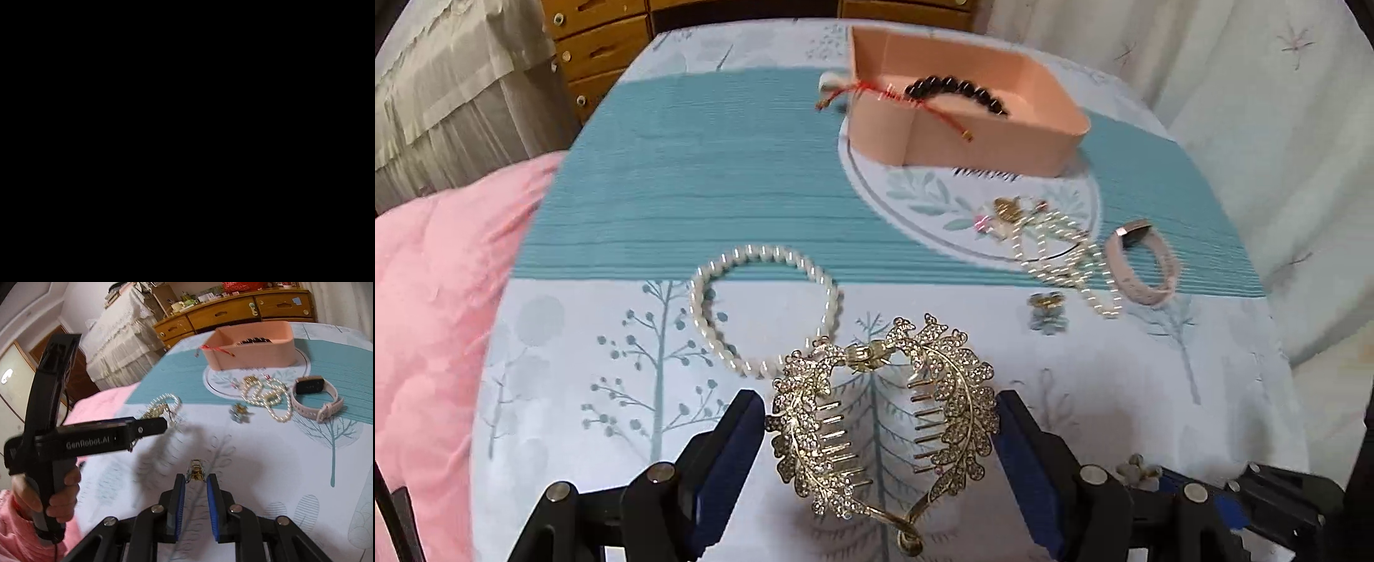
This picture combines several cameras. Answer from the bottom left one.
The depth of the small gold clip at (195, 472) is 137 millimetres.
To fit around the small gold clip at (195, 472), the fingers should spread 15 millimetres.
